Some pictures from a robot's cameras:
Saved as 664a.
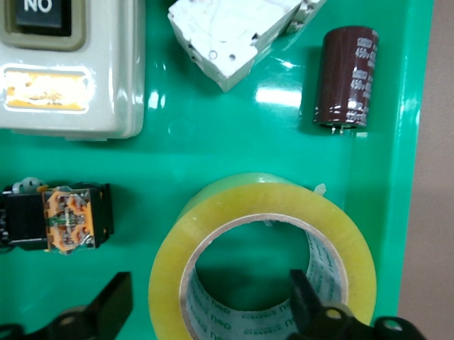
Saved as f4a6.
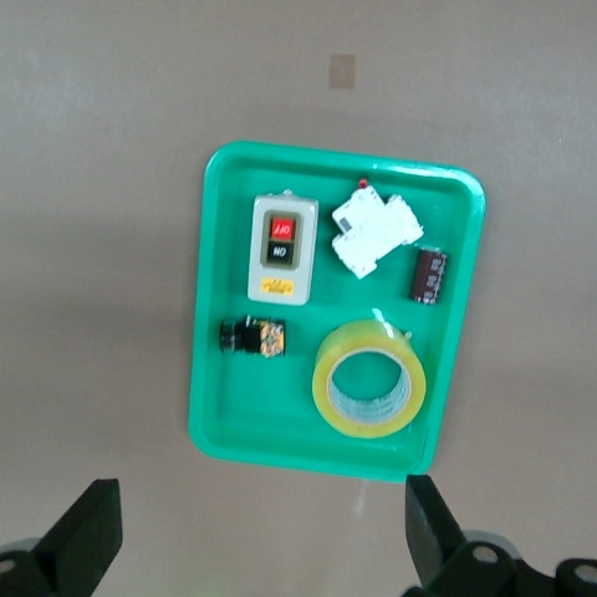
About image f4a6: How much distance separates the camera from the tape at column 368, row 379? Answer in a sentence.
The camera is 52.5 centimetres from the tape at column 368, row 379.

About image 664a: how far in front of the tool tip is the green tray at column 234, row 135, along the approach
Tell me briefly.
1.3 centimetres in the pointing direction.

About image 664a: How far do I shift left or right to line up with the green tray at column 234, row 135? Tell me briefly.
About 1.3 centimetres to the right.

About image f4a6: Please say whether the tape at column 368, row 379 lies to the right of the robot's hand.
yes

